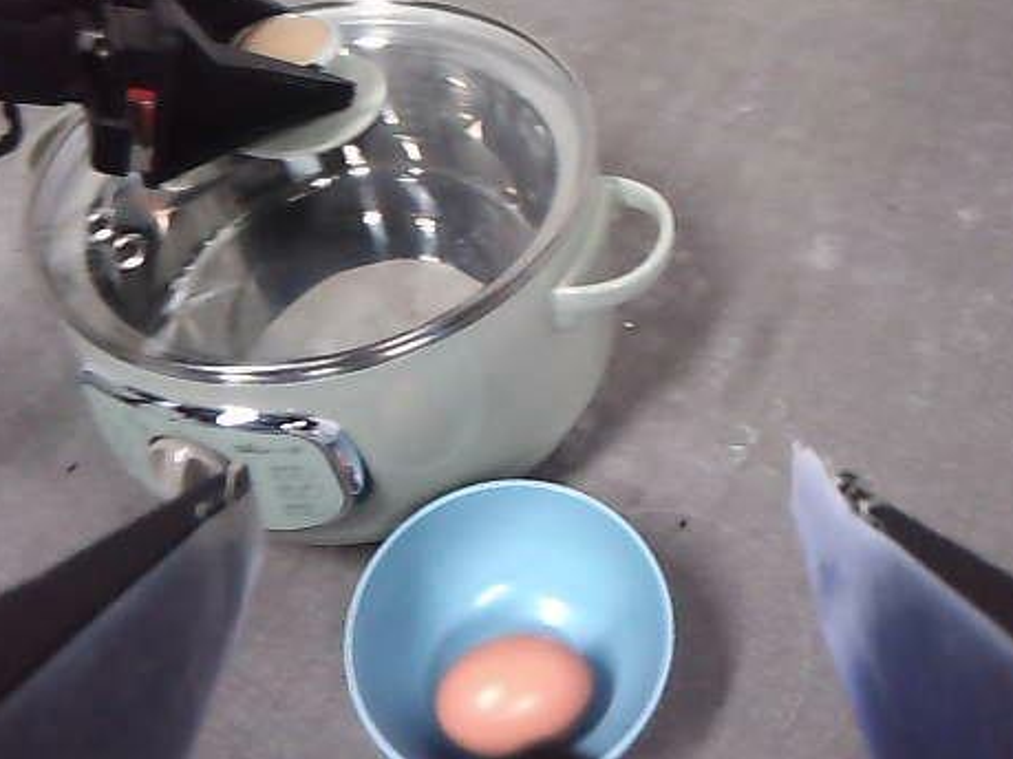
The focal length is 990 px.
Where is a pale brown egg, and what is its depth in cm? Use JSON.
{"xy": [517, 693], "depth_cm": 36.5}
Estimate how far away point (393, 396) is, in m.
0.361
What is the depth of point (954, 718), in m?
0.096
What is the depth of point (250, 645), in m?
0.423
